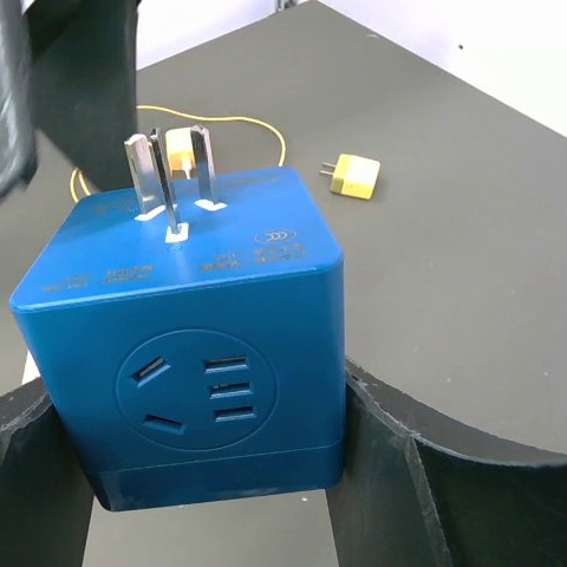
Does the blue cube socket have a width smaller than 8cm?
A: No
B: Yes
B
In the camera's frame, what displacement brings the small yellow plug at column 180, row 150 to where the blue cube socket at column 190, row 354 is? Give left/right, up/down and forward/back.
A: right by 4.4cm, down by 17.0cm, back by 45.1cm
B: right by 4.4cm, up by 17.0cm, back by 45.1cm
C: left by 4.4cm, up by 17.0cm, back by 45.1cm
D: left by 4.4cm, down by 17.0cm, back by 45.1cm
A
